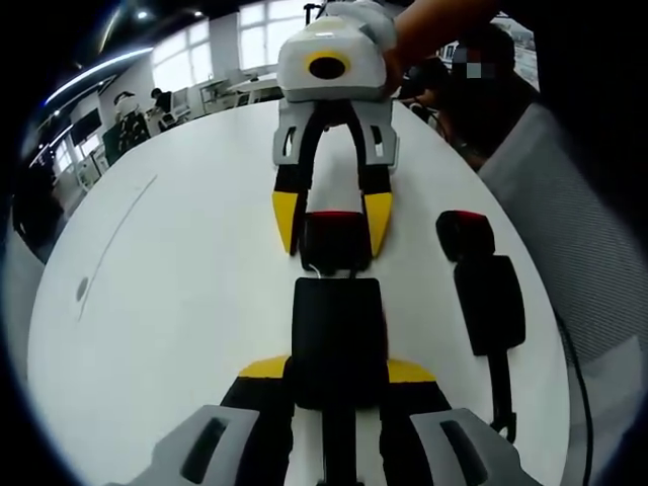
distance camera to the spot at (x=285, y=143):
15.5 centimetres
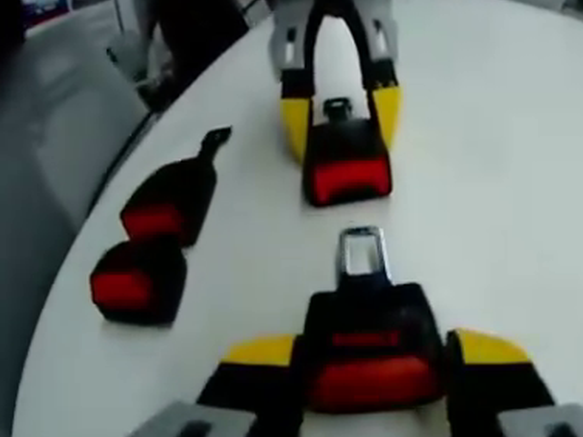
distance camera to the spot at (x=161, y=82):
169.6 centimetres
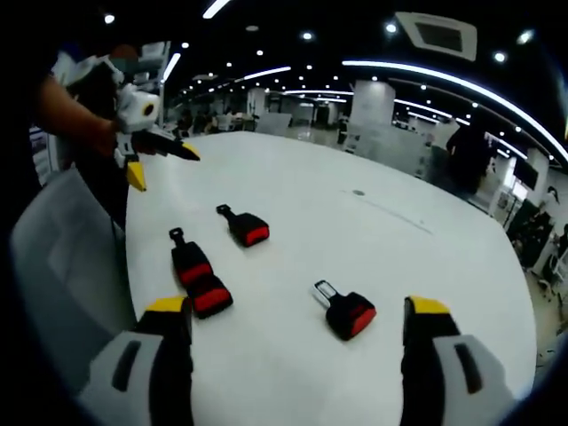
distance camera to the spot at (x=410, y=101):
401.6 centimetres
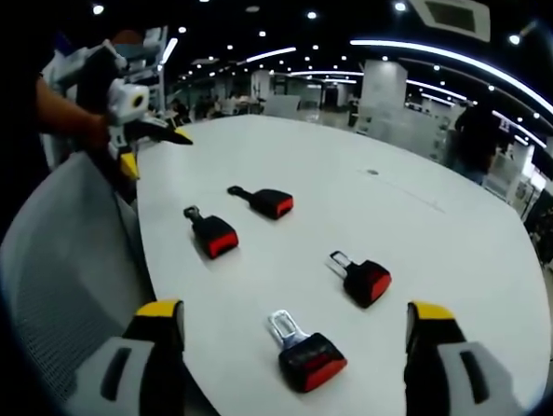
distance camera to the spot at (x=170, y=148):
80.4 centimetres
